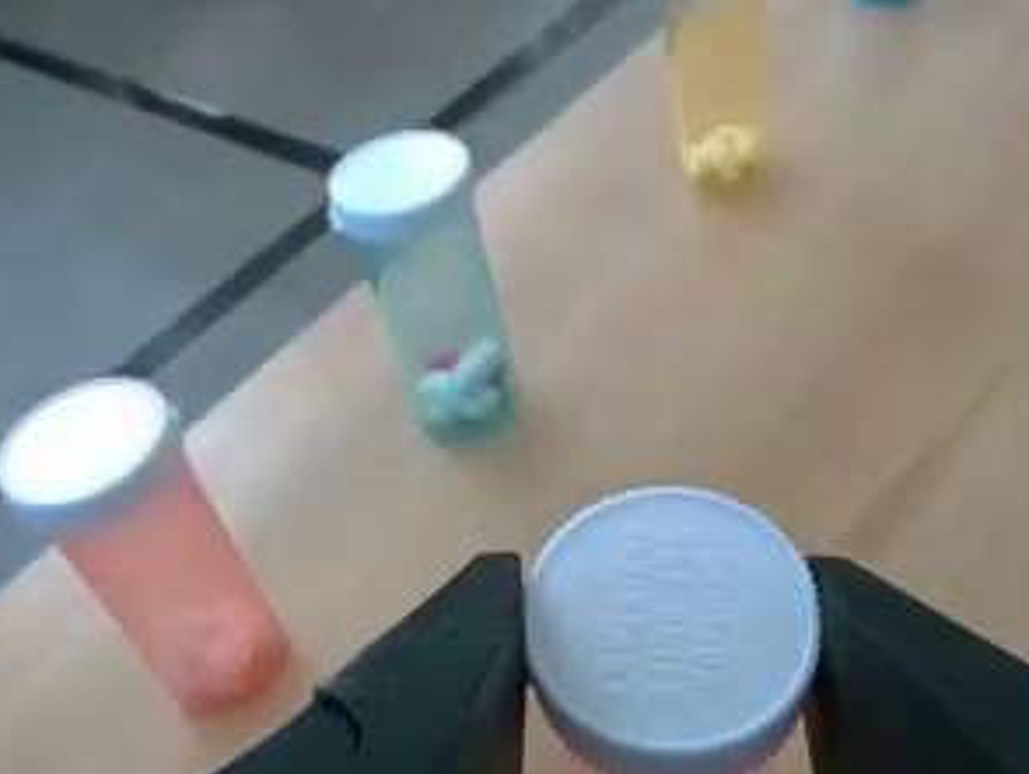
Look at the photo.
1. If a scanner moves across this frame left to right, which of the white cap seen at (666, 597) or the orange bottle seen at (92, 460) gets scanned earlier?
the orange bottle
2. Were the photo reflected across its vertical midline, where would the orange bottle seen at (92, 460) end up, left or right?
right
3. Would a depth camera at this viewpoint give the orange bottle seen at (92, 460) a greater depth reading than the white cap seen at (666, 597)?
yes
